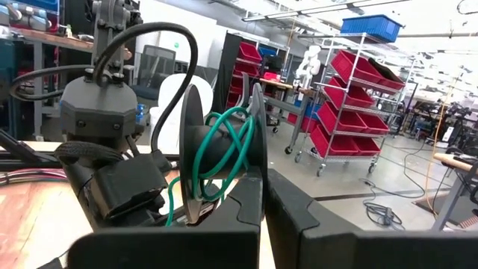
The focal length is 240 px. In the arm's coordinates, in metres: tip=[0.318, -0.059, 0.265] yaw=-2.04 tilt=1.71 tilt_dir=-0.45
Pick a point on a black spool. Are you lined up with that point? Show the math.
Black spool: pixel (223, 149)
Spot straight below the gripper: (263, 176)
Error right in the picture ≈ -0.020 m
Error up in the picture ≈ 0.007 m
Picture right, in the arm's axes = (cos(yaw), sin(yaw)) = (cos(-2.04), sin(-2.04)) = (-0.452, -0.892)
Picture up, in the arm's axes = (-sin(yaw), cos(yaw)) = (0.892, -0.452)
Move = error right · picture right + error up · picture up = -0.020 · (-0.452, -0.892) + 0.007 · (0.892, -0.452) = (0.015, 0.015) m
Target = tip + move = (0.318, -0.059) + (0.015, 0.015) = (0.333, -0.044) m
Distance to move = √(0.015² + 0.015²) = 0.021 m
Lined up (within 0.02 m)? 0.021 ≥ 0.02, so no
